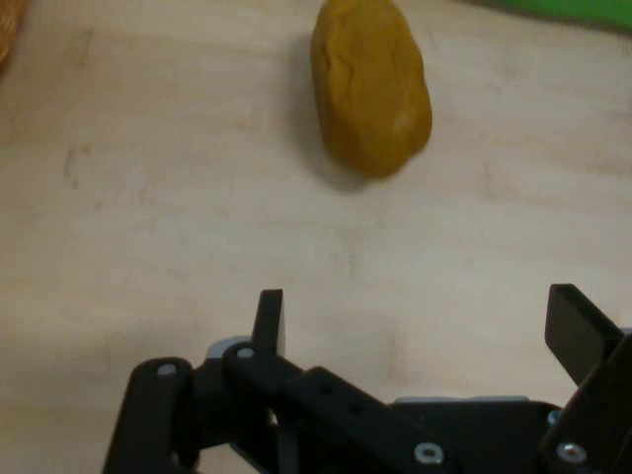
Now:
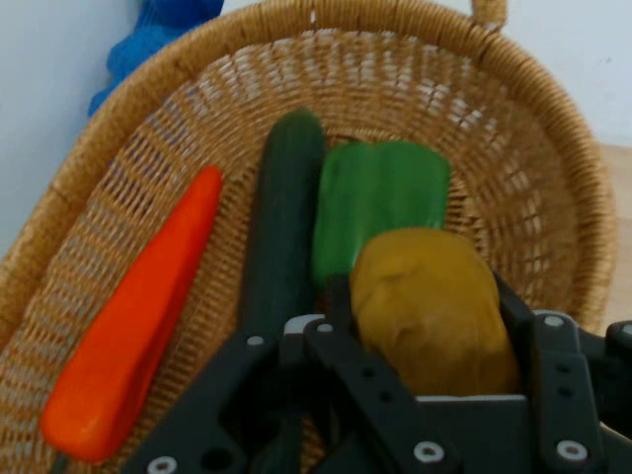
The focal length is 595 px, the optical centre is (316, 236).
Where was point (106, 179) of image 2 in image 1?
out of view
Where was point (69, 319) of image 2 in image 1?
out of view
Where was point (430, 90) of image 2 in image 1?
out of view
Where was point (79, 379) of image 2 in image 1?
out of view
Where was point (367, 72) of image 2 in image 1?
out of view
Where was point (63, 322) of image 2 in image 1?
out of view
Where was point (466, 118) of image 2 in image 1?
out of view
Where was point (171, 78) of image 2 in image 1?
out of view
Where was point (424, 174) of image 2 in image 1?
out of view
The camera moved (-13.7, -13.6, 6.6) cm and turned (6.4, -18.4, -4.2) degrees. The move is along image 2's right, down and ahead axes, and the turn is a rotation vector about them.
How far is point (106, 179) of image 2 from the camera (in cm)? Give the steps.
In image 1: out of view, so can't triangulate
Estimated depth ≈ 31.7 cm
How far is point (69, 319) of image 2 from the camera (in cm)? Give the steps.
In image 1: out of view, so can't triangulate
Estimated depth ≈ 30.3 cm
